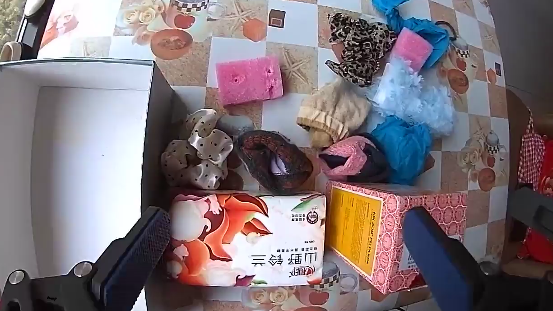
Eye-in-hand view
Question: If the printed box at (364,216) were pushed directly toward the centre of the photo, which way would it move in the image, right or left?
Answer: left

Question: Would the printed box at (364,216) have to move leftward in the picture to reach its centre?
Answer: yes

